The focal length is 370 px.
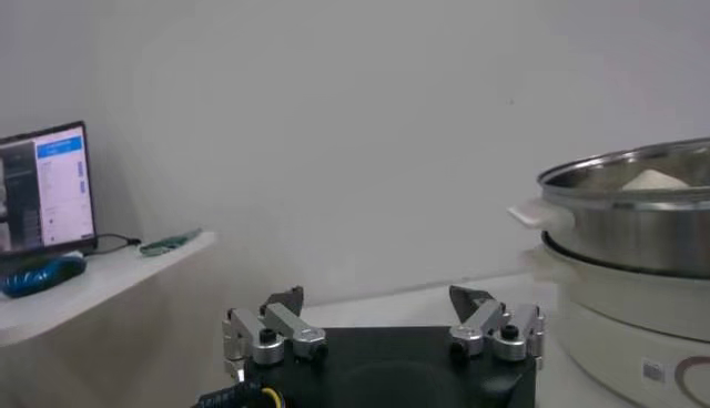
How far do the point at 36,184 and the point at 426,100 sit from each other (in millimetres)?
799

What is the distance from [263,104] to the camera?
71.9 centimetres

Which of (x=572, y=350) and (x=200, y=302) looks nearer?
(x=572, y=350)

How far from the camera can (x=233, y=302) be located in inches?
31.43

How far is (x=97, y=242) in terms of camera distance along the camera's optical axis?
696 millimetres

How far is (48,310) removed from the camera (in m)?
0.354

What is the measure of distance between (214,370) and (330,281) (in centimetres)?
35.4

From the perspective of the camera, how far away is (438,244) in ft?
2.389

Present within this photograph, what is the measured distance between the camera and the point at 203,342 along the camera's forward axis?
0.820m

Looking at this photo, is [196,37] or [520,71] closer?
[520,71]

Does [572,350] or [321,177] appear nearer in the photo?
[572,350]

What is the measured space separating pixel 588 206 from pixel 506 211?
14.53 inches

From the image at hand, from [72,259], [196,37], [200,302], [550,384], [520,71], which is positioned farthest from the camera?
[200,302]

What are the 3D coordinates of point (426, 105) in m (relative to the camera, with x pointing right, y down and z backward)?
(0.128, -0.191, -0.684)

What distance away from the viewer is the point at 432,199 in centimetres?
71.4

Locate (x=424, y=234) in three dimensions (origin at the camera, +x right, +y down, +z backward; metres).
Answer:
(0.131, 0.054, -0.728)

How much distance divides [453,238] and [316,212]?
0.279m

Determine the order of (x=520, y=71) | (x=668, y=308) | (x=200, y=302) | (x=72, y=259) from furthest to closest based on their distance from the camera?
1. (x=200, y=302)
2. (x=520, y=71)
3. (x=72, y=259)
4. (x=668, y=308)

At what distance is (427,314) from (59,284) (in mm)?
538

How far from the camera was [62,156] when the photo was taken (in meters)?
0.728

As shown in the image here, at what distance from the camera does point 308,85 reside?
2.302ft

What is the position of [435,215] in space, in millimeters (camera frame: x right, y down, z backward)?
(151, 16, -719)

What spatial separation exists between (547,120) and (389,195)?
0.321m
